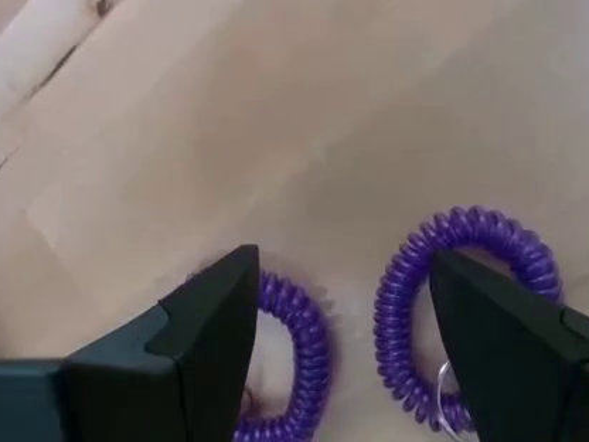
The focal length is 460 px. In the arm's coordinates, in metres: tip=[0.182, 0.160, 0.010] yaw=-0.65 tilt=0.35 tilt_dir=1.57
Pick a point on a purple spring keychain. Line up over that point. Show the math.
Purple spring keychain: pixel (480, 228)
Going straight down, the gripper lands at: (363, 256)
Offset right in the image ≈ 0.030 m
Offset up in the image ≈ 0.009 m
Image right, in the arm's axes = (cos(yaw), sin(yaw)) = (cos(-0.65), sin(-0.65)) = (0.796, -0.605)
Image up, in the arm's axes = (-sin(yaw), cos(yaw)) = (0.605, 0.796)
Move = offset right × image right + offset up × image up = 0.030 × (0.796, -0.605) + 0.009 × (0.605, 0.796) = (0.029, -0.011) m
Target = tip + move = (0.182, 0.160) + (0.029, -0.011) = (0.211, 0.149) m
Length of the move = √(0.029² + (-0.011)²) = 0.031 m
Lined up to begin with (within 0.02 m)? 0.031 ≥ 0.02, so no
